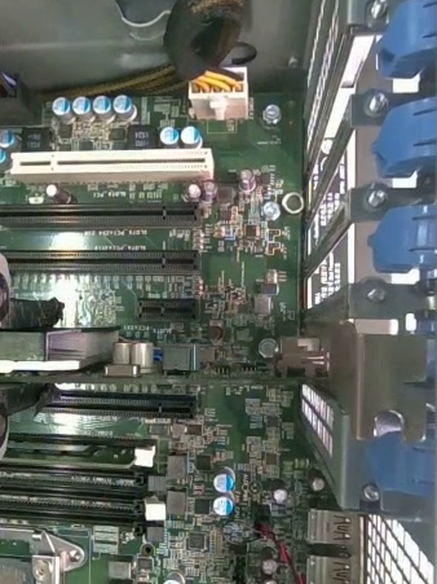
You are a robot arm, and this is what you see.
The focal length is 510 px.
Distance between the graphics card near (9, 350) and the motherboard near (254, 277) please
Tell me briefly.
The distance is about 11.4cm.

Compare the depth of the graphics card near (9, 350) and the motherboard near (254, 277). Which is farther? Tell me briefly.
That's the motherboard.

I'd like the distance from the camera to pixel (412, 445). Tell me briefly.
Looks like 9.1cm.

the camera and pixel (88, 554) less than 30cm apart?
yes

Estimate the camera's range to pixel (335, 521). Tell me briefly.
The depth is 19.1cm.

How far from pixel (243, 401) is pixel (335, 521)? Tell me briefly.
5.9cm or so.

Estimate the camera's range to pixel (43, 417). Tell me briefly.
Looks like 21.7cm.

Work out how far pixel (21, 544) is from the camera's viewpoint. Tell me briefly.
I'd estimate 21.3cm.

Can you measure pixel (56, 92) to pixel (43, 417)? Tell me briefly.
It's about 14.5cm.

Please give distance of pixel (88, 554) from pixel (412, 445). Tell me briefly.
About 17.5cm.

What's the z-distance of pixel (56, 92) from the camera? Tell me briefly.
About 23.2cm.

